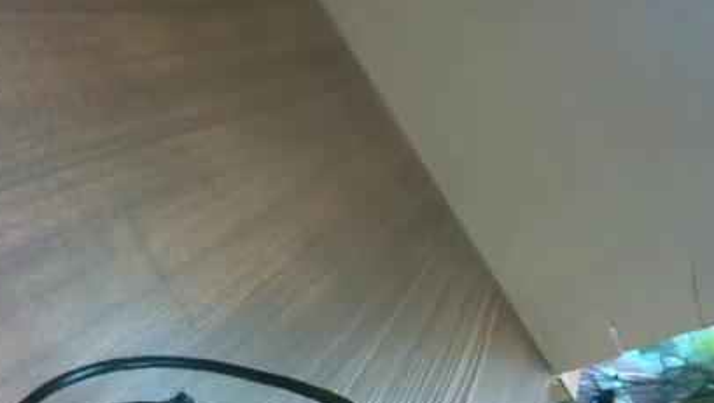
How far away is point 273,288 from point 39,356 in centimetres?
19.9

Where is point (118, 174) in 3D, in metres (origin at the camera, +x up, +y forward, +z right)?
(0.019, 0.418, -0.174)

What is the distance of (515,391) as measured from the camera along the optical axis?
2.387ft

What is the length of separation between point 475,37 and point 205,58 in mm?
349

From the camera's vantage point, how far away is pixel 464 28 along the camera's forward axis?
0.727m

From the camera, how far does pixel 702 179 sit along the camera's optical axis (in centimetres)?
67.7

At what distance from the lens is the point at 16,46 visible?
15.85 inches

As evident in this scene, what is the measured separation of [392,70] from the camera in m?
0.786

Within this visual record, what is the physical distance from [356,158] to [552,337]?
41.0 centimetres

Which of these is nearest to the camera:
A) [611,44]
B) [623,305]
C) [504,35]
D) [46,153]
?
[46,153]

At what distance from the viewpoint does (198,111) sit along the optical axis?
20.16 inches

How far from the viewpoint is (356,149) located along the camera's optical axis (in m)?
0.691

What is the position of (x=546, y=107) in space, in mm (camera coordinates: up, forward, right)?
(118, 721, 241)

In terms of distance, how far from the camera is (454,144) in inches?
31.05

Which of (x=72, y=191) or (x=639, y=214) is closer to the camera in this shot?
(x=72, y=191)

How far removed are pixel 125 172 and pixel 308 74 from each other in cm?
31.4

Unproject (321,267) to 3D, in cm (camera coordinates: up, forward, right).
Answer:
(-6.3, 54.5, -3.4)

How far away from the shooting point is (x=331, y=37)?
77.1 cm

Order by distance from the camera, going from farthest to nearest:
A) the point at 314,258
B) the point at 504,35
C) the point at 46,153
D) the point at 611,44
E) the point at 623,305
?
the point at 623,305 > the point at 504,35 > the point at 611,44 > the point at 314,258 > the point at 46,153

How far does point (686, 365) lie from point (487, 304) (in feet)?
6.195

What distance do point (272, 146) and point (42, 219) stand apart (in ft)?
0.820

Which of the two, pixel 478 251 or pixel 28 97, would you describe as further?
pixel 478 251

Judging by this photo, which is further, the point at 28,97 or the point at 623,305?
the point at 623,305
